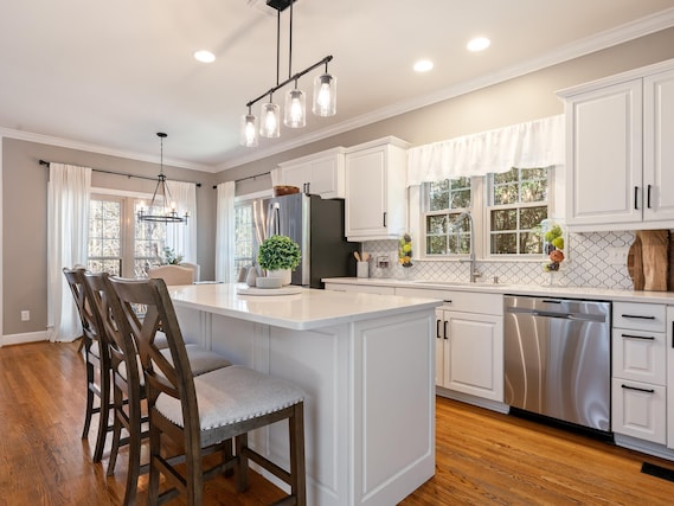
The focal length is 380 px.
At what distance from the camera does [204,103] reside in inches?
157

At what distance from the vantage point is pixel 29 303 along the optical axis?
16.2 ft

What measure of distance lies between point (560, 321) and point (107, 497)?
2.72 m

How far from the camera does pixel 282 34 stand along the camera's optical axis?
275 cm

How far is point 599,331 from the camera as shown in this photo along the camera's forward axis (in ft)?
7.75

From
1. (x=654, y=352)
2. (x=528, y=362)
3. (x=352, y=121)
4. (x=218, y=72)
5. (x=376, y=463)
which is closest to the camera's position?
(x=376, y=463)

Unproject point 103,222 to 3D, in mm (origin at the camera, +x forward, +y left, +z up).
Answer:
(5609, 3449, 454)

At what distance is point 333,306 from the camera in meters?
1.69

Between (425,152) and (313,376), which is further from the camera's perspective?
(425,152)

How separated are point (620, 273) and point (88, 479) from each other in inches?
139

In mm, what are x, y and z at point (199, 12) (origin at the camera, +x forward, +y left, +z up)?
(2480, 894, 1561)

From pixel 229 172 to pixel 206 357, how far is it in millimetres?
5095

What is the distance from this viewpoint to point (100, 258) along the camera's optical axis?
557 cm

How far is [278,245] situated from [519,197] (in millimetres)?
2234

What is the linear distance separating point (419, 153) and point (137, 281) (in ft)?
10.4

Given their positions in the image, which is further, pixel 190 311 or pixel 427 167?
pixel 427 167

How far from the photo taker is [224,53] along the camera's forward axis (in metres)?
3.00

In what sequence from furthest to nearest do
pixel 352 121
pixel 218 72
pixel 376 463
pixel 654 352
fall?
1. pixel 352 121
2. pixel 218 72
3. pixel 654 352
4. pixel 376 463

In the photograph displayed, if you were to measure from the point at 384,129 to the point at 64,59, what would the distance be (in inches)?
117

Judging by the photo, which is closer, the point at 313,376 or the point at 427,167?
the point at 313,376

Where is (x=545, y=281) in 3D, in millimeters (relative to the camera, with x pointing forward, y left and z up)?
(3102, -1659, -227)

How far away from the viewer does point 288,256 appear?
7.27 ft

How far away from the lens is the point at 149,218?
4.80m
